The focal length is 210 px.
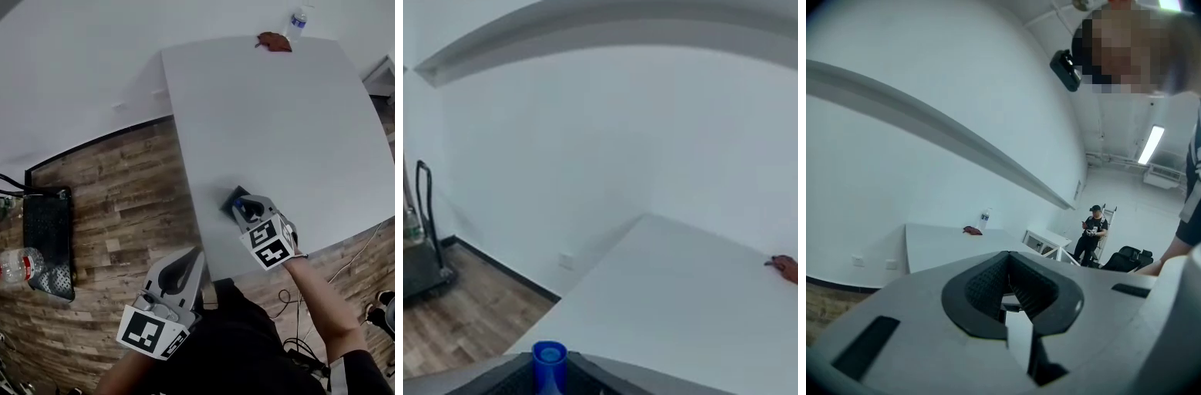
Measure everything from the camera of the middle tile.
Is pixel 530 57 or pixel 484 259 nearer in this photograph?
pixel 530 57

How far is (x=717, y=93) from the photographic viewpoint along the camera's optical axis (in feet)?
2.016

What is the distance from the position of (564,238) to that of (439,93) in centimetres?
121.9

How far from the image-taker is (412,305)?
0.828 meters

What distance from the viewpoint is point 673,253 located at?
1.796 feet

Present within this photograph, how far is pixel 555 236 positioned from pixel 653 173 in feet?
1.751

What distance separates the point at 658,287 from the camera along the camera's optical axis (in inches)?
16.25

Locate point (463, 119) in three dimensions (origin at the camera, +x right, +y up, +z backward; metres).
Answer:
(-0.744, 0.489, -1.078)

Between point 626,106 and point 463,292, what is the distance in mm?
1274

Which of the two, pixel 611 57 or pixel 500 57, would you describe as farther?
pixel 500 57

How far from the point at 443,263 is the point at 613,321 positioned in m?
1.077

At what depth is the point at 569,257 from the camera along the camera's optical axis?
100.4 cm

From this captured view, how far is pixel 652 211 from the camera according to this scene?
30.82 inches

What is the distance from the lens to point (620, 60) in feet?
2.288

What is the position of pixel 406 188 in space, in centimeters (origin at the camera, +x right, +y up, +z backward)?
(-202.3, 20.5, -174.6)

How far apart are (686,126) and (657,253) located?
0.397 m

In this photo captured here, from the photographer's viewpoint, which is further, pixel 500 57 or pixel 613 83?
pixel 500 57

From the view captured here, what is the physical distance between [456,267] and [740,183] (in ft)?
5.229

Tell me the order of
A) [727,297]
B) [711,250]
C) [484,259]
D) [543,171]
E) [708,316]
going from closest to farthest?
1. [708,316]
2. [727,297]
3. [711,250]
4. [543,171]
5. [484,259]

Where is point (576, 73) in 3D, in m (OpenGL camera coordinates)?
(-0.069, 0.453, -0.768)

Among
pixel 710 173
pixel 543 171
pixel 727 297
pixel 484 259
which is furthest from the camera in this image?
pixel 484 259

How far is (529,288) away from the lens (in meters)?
1.174

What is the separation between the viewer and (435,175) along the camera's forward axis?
1.268 meters
